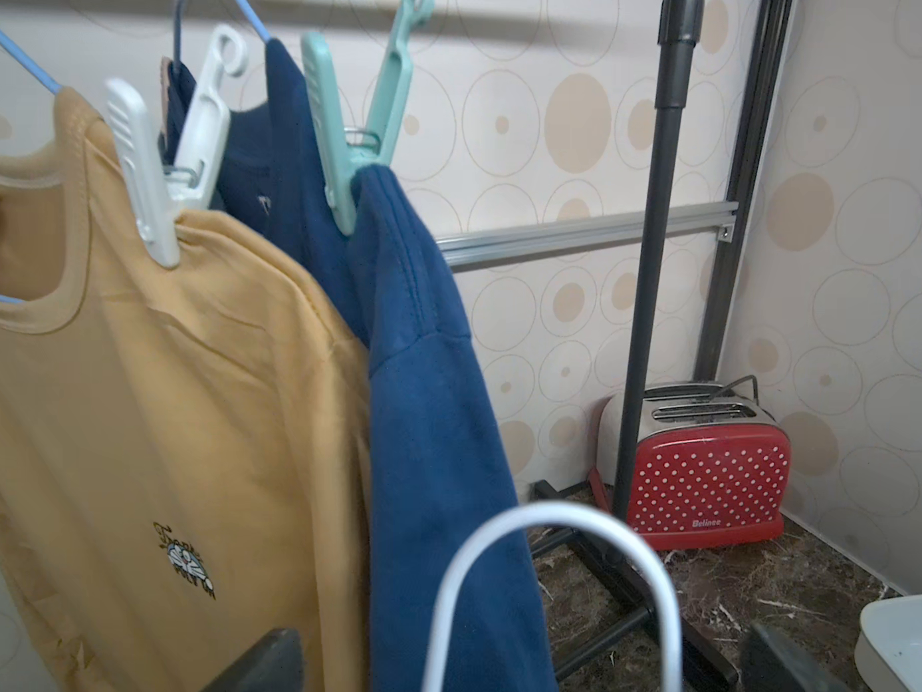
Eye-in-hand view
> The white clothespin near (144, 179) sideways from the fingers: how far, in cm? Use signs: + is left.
12.6
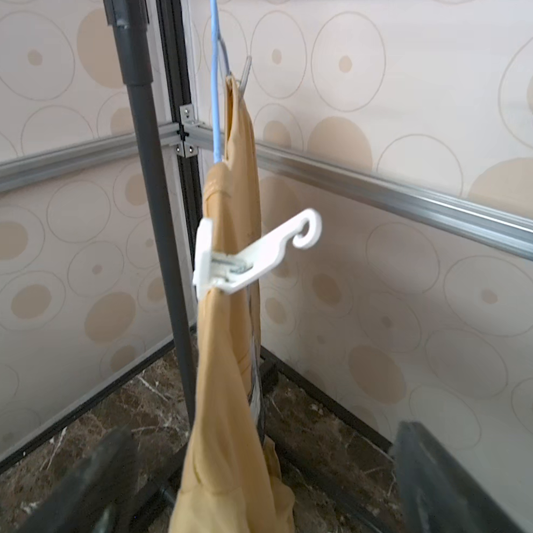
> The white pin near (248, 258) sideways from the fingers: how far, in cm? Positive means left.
0.8
